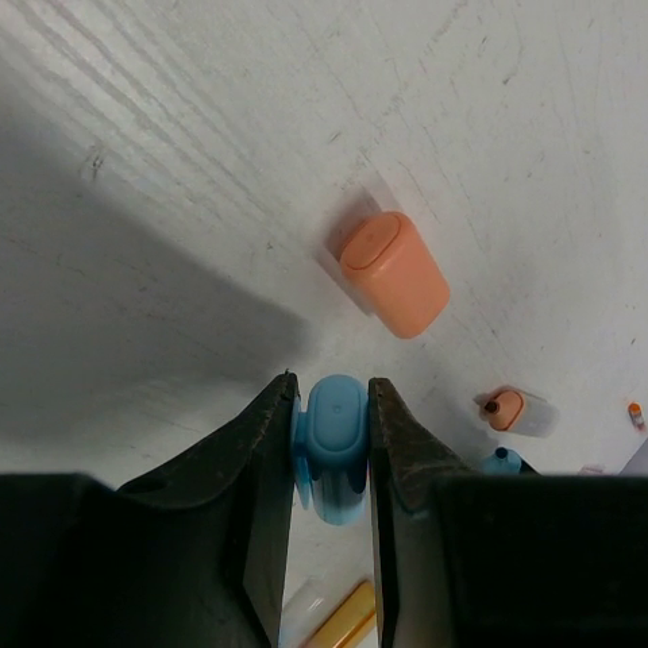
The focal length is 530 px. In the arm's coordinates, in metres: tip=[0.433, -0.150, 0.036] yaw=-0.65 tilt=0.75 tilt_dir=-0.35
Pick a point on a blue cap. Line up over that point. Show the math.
Blue cap: at (328, 432)
Where the gripper would land: (293, 355)
Gap right in the picture ≈ -0.020 m, ignoring height (the point only appears right of the landing spot because of the viewpoint)
Gap up in the picture ≈ 0.016 m, ignoring height (the point only appears below the landing spot because of the viewpoint)
Picture right, in the arm's axes = (cos(yaw), sin(yaw)) = (cos(-0.65), sin(-0.65)) = (0.796, -0.605)
Picture up, in the arm's axes = (-sin(yaw), cos(yaw)) = (0.605, 0.796)
Move = gap right × picture right + gap up × picture up = -0.020 × (0.796, -0.605) + 0.016 × (0.605, 0.796) = (-0.006, 0.025) m
Goal = tip + move = (0.433, -0.150) + (-0.006, 0.025) = (0.427, -0.125) m
Distance to move = √((-0.006)² + 0.025²) = 0.026 m
Lined up before moving (within 0.02 m)? 0.026 ≥ 0.02, so no
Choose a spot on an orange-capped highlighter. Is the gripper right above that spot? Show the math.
Orange-capped highlighter: at (385, 259)
Where the gripper would land: (293, 355)
Gap right in the picture ≈ 0.018 m
Gap up in the picture ≈ 0.034 m
Picture right, in the arm's axes = (cos(yaw), sin(yaw)) = (cos(-0.65), sin(-0.65)) = (0.796, -0.605)
Picture up, in the arm's axes = (-sin(yaw), cos(yaw)) = (0.605, 0.796)
Move = gap right × picture right + gap up × picture up = 0.018 × (0.796, -0.605) + 0.034 × (0.605, 0.796) = (0.035, 0.016) m
Goal = tip + move = (0.433, -0.150) + (0.035, 0.016) = (0.468, -0.134) m
Distance to move = √(0.035² + 0.016²) = 0.038 m
Lined up (within 0.02 m)? 0.038 ≥ 0.02, so no
